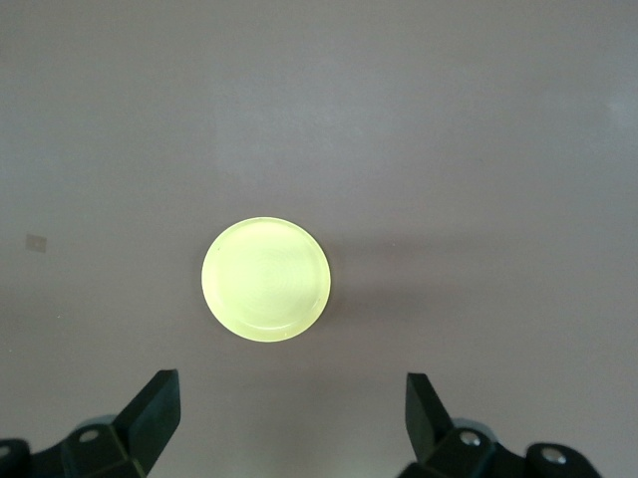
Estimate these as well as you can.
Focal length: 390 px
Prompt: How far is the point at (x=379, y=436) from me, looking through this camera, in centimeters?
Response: about 60.9 centimeters

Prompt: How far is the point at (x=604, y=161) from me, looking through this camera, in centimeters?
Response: about 54.0 centimeters

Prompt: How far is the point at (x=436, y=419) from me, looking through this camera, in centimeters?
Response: about 11.5 centimeters

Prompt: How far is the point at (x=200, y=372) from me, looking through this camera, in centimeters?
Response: about 59.8 centimeters

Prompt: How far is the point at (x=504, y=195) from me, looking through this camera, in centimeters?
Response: about 54.9 centimeters

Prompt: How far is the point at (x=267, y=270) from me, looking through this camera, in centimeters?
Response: about 56.7 centimeters

